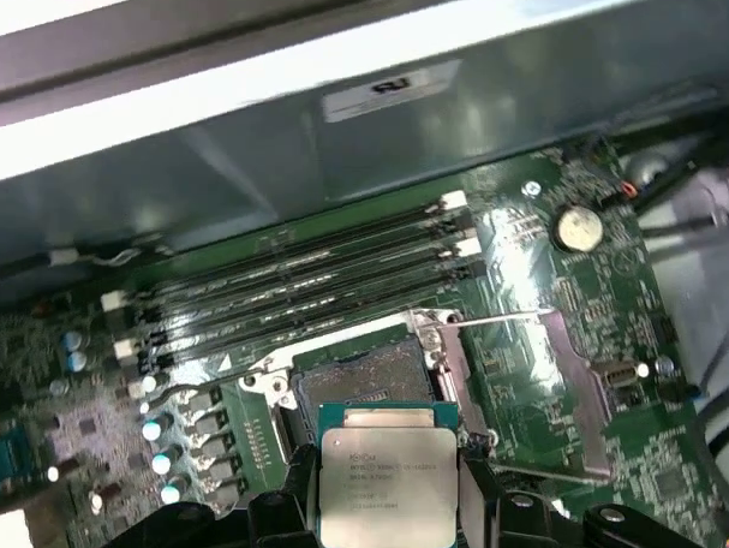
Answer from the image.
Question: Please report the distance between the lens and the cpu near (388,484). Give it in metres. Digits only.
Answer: 0.148

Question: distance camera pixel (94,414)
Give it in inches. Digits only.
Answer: 8.3

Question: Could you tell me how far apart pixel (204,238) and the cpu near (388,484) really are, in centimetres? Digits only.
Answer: 12.5

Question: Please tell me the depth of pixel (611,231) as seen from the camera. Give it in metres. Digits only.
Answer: 0.220

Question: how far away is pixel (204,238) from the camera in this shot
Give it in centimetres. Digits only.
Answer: 20.5

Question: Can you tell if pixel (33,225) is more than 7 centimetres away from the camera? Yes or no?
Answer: yes

